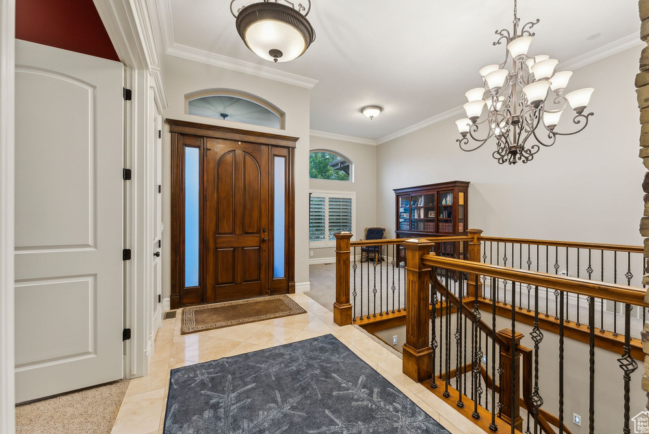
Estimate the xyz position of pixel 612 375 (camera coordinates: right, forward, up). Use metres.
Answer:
(3.15, 2.98, -1.72)

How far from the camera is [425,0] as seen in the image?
2831mm

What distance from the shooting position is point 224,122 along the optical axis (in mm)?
3884

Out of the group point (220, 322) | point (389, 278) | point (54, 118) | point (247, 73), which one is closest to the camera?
point (54, 118)

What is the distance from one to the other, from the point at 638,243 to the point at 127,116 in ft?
18.5

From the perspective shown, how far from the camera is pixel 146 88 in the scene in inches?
85.9

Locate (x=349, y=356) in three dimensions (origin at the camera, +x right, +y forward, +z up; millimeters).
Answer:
(225, 2464, -1242)

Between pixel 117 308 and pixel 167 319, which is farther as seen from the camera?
pixel 167 319

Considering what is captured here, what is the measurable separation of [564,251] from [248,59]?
17.6 ft

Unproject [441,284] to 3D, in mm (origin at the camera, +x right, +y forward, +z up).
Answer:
(908, 2136, -520)

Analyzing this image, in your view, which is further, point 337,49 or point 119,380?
point 337,49

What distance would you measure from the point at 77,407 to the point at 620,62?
21.6 ft

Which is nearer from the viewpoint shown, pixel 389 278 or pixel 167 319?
pixel 167 319

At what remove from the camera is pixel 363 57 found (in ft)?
12.7

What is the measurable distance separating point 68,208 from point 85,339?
933 mm

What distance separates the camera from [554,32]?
333cm

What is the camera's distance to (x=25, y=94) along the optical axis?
5.93 ft

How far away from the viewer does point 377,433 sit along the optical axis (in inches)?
63.3

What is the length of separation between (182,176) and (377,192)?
559 cm

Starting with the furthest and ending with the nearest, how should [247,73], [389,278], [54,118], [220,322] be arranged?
[389,278]
[247,73]
[220,322]
[54,118]

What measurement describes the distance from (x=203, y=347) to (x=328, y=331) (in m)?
1.24

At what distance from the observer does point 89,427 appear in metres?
1.68

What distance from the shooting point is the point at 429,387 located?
6.69ft
